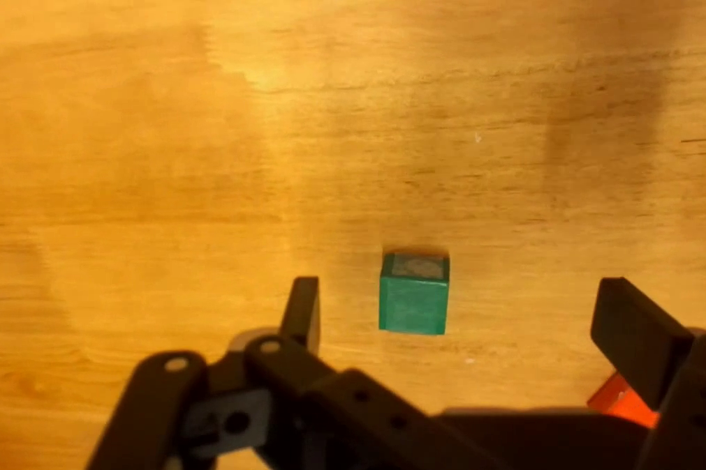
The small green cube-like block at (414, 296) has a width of 3.3 centimeters.
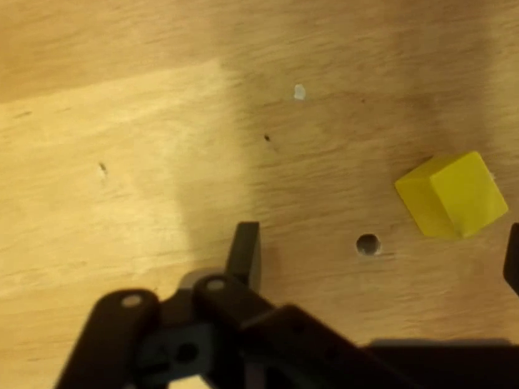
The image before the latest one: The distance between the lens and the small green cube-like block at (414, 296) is 24.8 centimeters.
